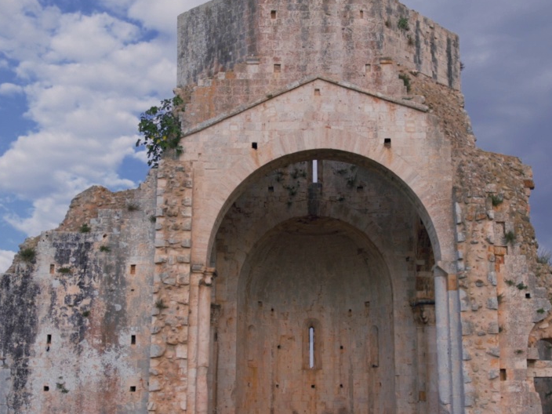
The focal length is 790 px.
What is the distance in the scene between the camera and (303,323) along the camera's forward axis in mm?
26759

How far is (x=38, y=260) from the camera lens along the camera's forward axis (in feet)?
65.6

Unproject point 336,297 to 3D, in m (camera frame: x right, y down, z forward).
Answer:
(2.06, 3.07, 26.82)

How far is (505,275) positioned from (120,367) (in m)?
9.68

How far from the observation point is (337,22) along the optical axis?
84.1 feet

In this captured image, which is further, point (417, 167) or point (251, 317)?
point (251, 317)

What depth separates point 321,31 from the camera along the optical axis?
25516 millimetres

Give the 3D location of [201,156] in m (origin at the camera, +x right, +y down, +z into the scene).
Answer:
(-1.92, -1.31, 20.65)

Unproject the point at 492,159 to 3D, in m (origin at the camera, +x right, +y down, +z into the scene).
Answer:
(5.77, -1.27, 21.13)

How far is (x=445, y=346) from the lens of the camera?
764 inches

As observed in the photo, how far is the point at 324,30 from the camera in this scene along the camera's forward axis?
25.5 metres

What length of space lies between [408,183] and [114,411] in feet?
30.1

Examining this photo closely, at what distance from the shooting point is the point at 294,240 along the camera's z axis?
2676cm

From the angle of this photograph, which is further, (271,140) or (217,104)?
(217,104)

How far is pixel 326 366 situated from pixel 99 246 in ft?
32.1

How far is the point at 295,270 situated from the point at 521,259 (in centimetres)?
930

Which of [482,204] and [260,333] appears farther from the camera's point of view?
[260,333]

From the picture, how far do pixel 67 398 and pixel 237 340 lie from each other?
6.96 m

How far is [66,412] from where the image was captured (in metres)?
19.0

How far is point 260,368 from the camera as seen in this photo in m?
26.2

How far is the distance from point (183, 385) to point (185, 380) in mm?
124
